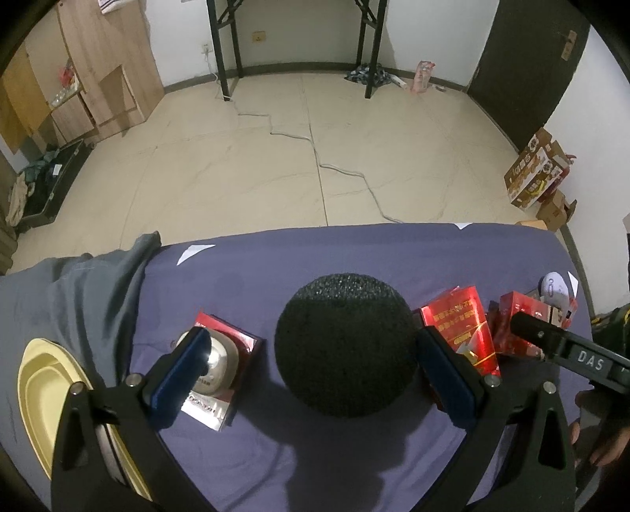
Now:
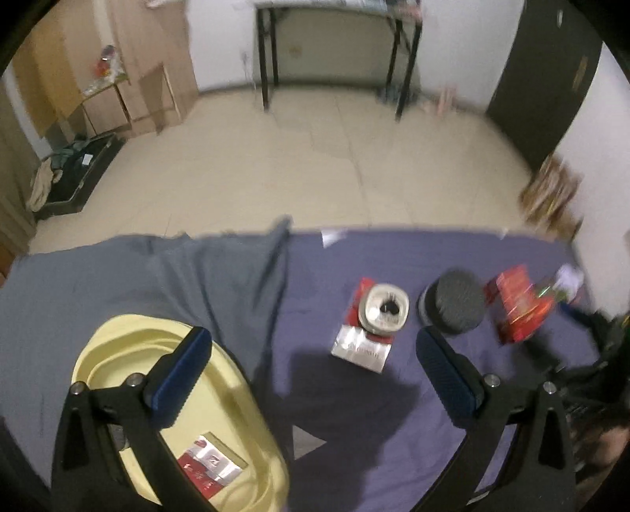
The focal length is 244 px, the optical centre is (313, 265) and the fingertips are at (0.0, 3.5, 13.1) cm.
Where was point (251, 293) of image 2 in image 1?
[103, 322]
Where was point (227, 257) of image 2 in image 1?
[94, 283]
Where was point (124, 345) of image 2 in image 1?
[37, 366]
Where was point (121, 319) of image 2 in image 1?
[32, 342]
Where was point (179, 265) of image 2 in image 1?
[68, 290]
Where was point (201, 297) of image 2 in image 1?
[76, 323]
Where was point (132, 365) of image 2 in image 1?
[44, 383]
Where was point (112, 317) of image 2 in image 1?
[29, 340]
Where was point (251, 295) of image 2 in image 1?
[103, 325]
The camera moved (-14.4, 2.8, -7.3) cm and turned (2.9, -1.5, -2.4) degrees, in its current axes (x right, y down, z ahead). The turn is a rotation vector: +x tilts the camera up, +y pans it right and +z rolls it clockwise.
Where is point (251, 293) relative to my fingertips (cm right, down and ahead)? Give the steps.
Match in image 1: (103, 322)
Lens distortion: too large to triangulate
Depth: about 24.8 cm
Right of the camera: about -6.5 cm
Down from the camera: about 2.9 cm
From the fingertips = (right, down, depth) - fingertips = (-6.5, 2.9, 24.8) - (0.0, 3.5, 13.1) = (-6.5, -0.6, 11.7) cm
Between the fingers? no
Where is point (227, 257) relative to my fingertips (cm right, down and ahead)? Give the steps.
Match in image 1: (94, 283)
Lens distortion: too large to triangulate
Depth: about 27.1 cm
Right of the camera: about -9.9 cm
Down from the camera: about -0.9 cm
From the fingertips = (right, down, depth) - fingertips = (-9.9, -0.9, 27.1) - (0.0, 3.5, 13.1) = (-9.9, -4.4, 14.0) cm
Between the fingers? no
